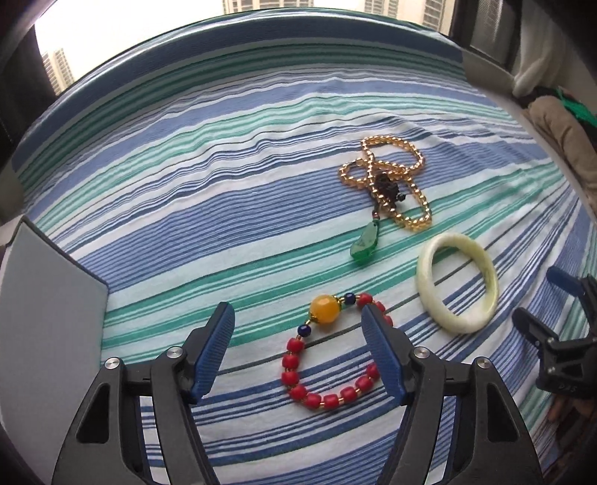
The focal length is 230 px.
Q: Estimate the distance that separates the spot at pixel 278,271 and the spot at pixel 438,319. (in centimetres)
A: 11.2 cm
Q: Estimate the real-world distance between the spot at pixel 307,229 and the spot at pixel 154,108. (in centimetres)
A: 36.5 cm
Q: How far back from the lens is the spot at pixel 368,300 in centimetres?
A: 13.1 cm
Q: At what distance from the camera does the spot at pixel 422,187 appear in centimetres?
A: 18.8 cm
Q: What distance separates the spot at pixel 278,271 from the camera in centimetres?
A: 14.9 cm
Q: In this picture, how far from the camera is the spot at pixel 154,108 in centimetres?
A: 29.1 cm
Q: how much further is the spot at pixel 307,229 than the spot at pixel 438,319 from the cam
(in centimetres)
A: 4.0 cm
